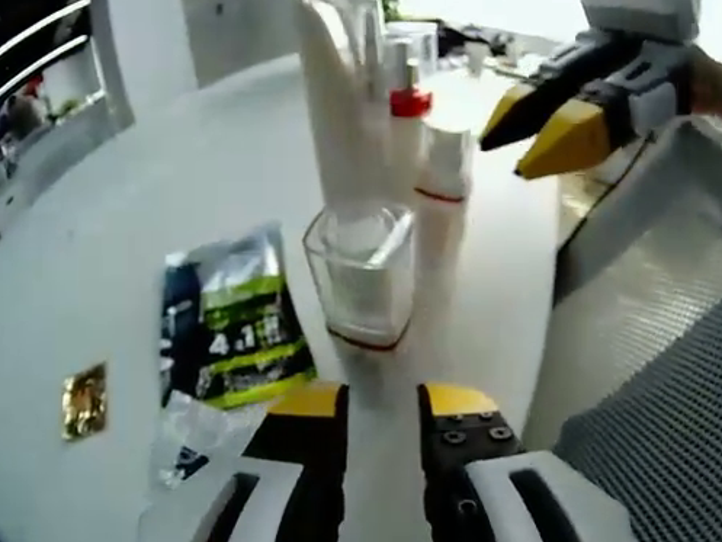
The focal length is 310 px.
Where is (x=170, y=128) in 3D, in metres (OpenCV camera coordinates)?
(-0.458, -0.329, 0.575)

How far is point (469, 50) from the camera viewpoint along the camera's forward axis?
26.87 inches

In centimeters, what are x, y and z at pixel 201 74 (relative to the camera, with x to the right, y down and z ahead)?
(-165.6, -195.1, 235.5)

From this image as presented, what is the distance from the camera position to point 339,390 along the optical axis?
0.10 m

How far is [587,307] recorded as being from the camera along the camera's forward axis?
0.615ft

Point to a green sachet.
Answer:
(234, 316)

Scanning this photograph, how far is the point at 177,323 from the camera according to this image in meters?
0.21

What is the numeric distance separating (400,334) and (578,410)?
127 millimetres

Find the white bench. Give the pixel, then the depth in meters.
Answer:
[169,186], 0.363 meters

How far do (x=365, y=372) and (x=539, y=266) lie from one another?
0.523 feet

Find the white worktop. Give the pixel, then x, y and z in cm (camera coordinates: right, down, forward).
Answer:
(138, 228), at (-27.2, -4.7, 30.3)

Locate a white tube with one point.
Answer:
(342,99)

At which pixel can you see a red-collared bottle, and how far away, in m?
(411,114), 0.140 m

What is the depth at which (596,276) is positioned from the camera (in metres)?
0.20

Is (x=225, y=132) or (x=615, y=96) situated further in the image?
(x=225, y=132)

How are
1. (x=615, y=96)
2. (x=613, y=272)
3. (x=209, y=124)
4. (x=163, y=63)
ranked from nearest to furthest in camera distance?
(x=615, y=96)
(x=613, y=272)
(x=209, y=124)
(x=163, y=63)

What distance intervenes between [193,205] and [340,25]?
0.996 ft

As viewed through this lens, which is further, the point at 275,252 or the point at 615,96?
the point at 275,252

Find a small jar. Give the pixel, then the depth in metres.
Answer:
(446, 163), 0.142 metres

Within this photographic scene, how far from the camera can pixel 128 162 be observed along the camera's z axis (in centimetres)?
47.4

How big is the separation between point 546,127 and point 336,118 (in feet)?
0.29

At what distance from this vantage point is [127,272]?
0.25m

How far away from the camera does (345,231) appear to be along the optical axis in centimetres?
14.0
